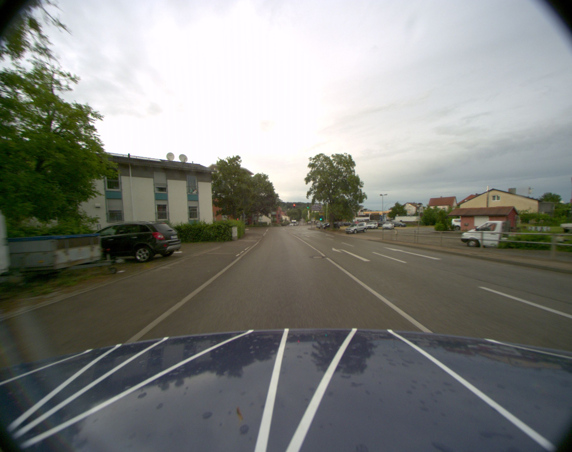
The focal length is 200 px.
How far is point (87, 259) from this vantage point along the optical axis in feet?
20.7

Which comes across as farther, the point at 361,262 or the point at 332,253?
the point at 332,253

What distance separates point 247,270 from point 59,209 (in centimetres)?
1086

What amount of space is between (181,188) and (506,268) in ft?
80.4

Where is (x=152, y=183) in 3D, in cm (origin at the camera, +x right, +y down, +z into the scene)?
(-1338, -442, 1995)

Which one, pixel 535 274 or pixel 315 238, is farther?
pixel 315 238

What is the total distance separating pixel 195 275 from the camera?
6641 mm

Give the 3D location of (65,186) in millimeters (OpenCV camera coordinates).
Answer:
(-13994, -2650, 12697)

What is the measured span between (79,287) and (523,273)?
12.9 meters

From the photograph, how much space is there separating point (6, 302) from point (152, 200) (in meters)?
18.2

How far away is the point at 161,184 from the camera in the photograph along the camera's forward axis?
20.5m

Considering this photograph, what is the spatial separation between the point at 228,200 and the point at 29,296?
91.7 feet

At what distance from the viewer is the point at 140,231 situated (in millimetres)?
8346

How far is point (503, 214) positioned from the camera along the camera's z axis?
75.4 ft

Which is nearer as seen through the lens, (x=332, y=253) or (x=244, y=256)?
(x=244, y=256)

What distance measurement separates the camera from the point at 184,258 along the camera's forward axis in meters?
9.67

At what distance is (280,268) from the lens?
7.69 m

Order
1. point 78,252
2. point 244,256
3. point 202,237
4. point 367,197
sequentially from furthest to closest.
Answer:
point 367,197, point 202,237, point 244,256, point 78,252

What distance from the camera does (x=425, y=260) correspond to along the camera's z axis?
861 centimetres

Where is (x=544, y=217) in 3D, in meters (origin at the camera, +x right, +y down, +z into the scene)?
(47.79, -1.89, 37.35)

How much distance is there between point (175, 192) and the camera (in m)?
21.2

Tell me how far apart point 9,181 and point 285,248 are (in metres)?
13.4

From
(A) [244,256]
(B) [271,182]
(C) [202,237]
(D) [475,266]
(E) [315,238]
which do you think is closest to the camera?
(D) [475,266]
